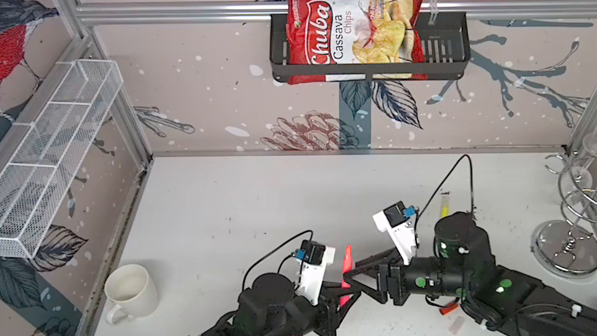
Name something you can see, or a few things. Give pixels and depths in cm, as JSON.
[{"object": "white ceramic mug", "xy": [132, 291], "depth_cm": 88.6}, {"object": "aluminium frame crossbar", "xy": [85, 10], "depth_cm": 93.7}, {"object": "white wire mesh shelf", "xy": [16, 212], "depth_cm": 71.7}, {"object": "red cassava chips bag", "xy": [324, 27], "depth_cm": 89.1}]
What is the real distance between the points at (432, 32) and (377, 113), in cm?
29.4
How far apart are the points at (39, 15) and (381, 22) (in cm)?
66.2
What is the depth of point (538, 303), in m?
0.566
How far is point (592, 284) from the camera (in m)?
0.979
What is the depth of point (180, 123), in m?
1.203
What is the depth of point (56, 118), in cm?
87.1
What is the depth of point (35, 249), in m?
0.677
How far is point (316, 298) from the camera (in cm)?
67.9
